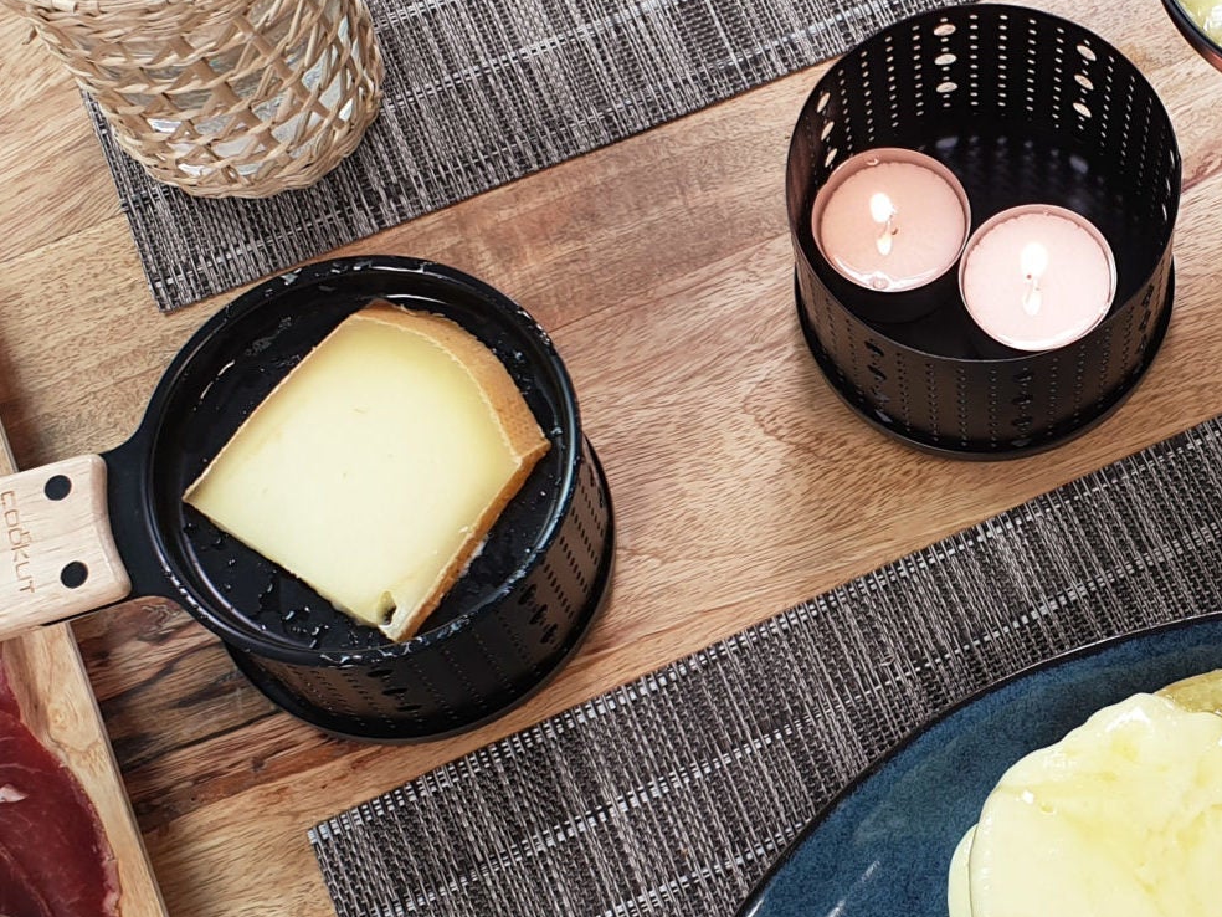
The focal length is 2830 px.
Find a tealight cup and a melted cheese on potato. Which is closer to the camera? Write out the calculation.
Tealight cup: at (893, 230), depth ≈ 70.0 cm
Melted cheese on potato: at (1148, 877), depth ≈ 61.6 cm
Depths: 61.6 < 70.0
Closer: melted cheese on potato
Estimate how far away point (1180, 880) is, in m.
0.616
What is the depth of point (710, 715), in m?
0.688
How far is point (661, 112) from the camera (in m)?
0.745
